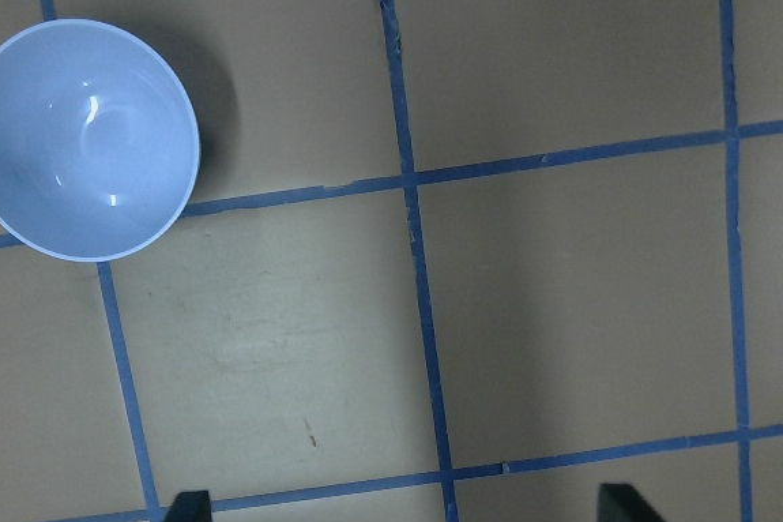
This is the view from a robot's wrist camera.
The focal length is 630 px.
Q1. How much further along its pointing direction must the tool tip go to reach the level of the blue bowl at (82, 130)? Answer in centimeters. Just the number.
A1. 30.7

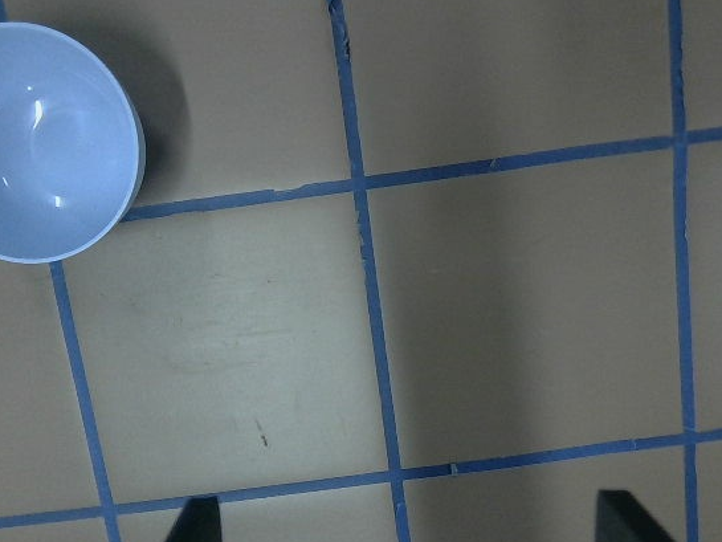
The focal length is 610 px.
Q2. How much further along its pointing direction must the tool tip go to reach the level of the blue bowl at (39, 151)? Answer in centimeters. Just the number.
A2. 30.0

